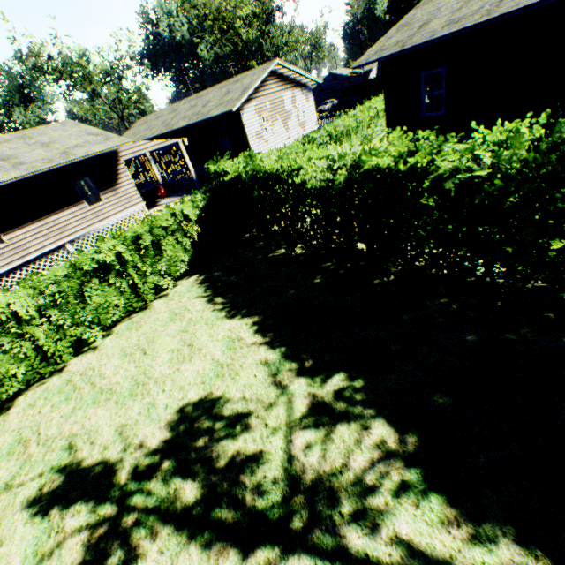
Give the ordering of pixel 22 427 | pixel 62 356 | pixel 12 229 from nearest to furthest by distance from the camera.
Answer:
1. pixel 22 427
2. pixel 62 356
3. pixel 12 229

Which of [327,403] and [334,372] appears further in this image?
[334,372]

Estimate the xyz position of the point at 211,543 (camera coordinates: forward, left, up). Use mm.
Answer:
(3496, 879, -3228)

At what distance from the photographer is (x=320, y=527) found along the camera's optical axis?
3.34 meters

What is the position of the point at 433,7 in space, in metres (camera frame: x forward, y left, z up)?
(11.52, -6.14, 11.21)

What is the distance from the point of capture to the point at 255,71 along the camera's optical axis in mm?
22516

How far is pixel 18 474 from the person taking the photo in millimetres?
5086

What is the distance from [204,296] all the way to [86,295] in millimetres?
2978

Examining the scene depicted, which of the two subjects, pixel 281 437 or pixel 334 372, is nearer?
pixel 281 437

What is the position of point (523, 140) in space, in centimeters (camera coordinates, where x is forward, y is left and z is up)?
(352, -301, 177)

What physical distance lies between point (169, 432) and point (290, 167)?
6.33 meters

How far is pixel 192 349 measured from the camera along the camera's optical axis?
665 centimetres

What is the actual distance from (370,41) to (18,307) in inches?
3775

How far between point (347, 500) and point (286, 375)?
2162mm

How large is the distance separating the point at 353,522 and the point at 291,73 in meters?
29.2

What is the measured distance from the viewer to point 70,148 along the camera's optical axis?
1523 centimetres

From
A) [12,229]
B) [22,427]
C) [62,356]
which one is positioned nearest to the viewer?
[22,427]

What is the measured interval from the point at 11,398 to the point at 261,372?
652 cm

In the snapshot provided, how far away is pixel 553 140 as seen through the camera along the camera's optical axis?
3330 mm

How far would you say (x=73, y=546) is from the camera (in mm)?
3877

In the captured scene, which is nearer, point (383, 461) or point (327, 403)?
point (383, 461)

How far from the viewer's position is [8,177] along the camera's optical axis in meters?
12.6

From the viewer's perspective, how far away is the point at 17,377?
22.1 ft
